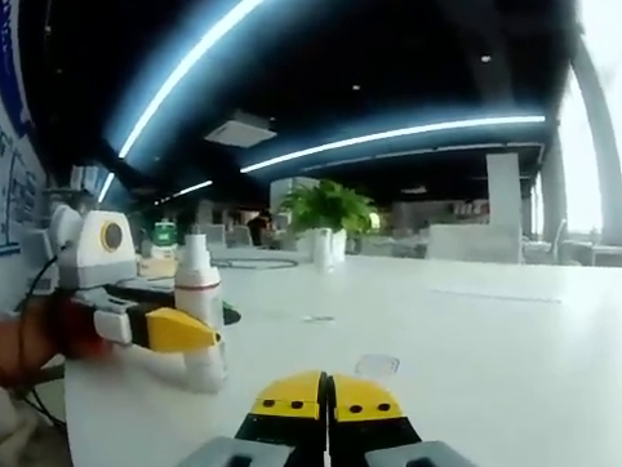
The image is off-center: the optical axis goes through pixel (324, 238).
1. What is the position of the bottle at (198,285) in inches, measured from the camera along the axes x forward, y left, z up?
[6.4, 3.4, -1.0]
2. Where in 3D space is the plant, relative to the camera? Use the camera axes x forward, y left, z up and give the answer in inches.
[37.4, 0.1, 5.3]
